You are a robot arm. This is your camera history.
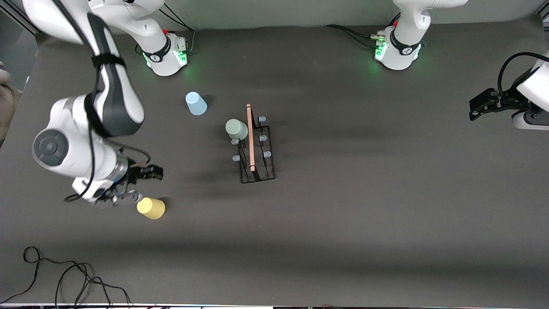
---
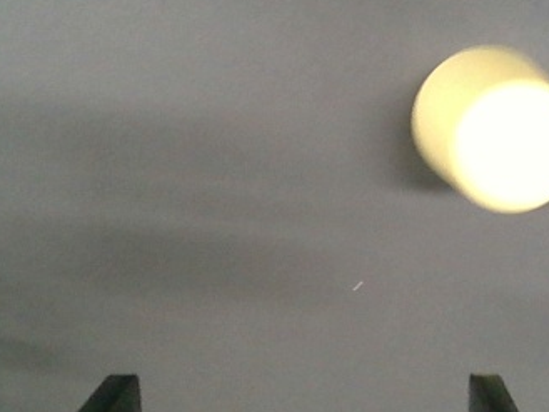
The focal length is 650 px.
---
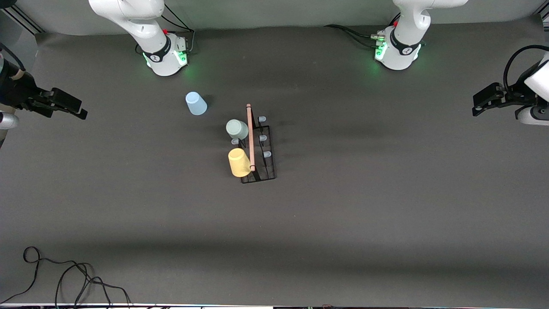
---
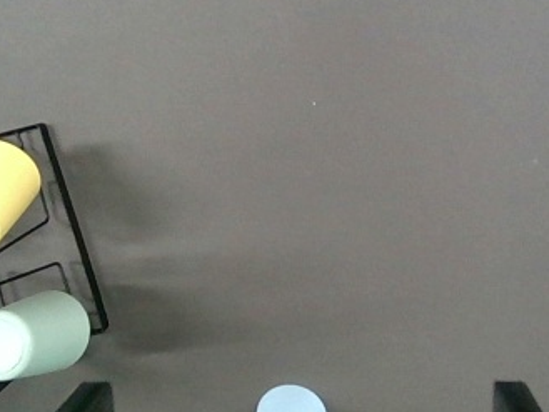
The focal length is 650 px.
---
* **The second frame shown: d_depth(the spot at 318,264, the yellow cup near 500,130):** 118 millimeters.
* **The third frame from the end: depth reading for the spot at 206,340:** 408 millimeters.
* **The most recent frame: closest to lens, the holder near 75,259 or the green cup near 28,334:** The green cup.
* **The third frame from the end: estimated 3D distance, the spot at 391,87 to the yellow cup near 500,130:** 95 millimeters.
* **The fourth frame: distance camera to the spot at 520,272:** 626 millimeters.
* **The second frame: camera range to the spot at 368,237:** 376 millimeters.
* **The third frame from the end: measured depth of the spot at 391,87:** 350 millimeters.
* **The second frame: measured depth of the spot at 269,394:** 414 millimeters.
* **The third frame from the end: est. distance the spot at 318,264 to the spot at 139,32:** 166 millimeters.
